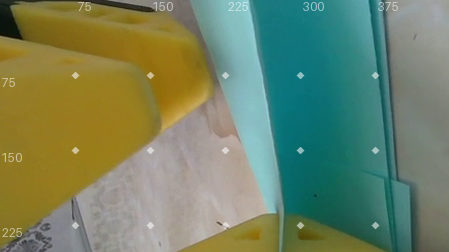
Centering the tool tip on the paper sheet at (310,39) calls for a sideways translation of 0.6 centimeters to the right.
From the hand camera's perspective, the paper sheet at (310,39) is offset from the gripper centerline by 4.2 centimeters up.
